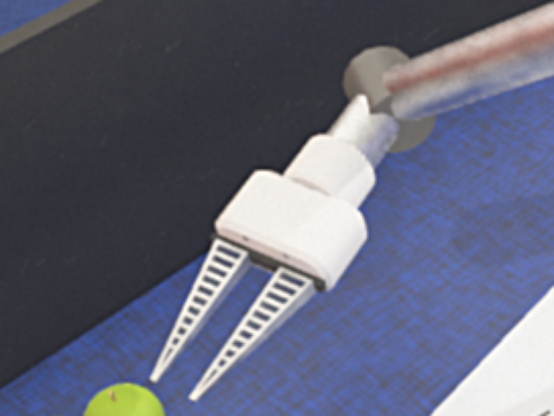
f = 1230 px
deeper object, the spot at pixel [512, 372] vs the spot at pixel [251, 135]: the spot at pixel [251, 135]
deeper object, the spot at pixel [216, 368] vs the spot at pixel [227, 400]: the spot at pixel [227, 400]
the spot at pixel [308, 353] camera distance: 39.7 in
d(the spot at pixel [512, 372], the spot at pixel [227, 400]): 9.0 in
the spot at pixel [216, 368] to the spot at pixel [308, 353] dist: 7.3 in
